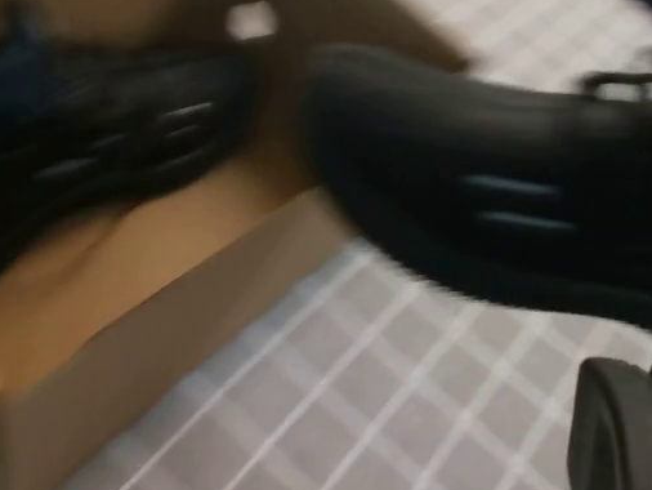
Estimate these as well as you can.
- the spot at (179, 330) depth: 35.7 cm
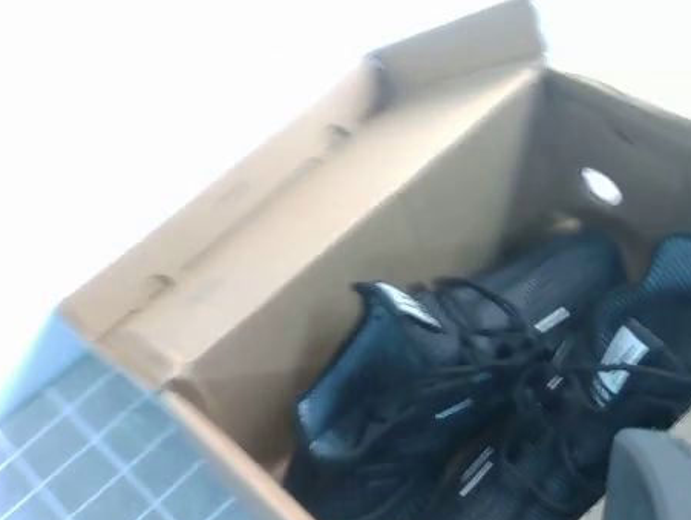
- the spot at (619, 516) depth: 10.6 cm
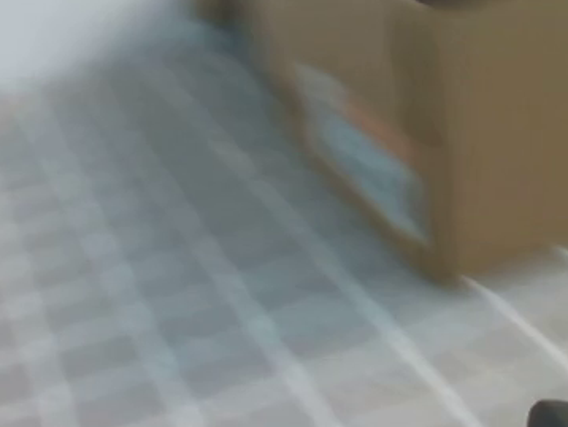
- the spot at (333, 80) depth: 48.2 cm
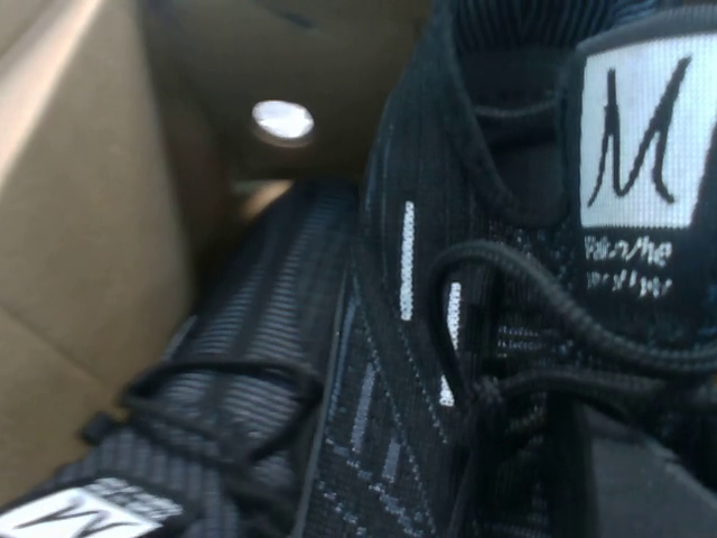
- the spot at (277, 229) depth: 26.0 cm
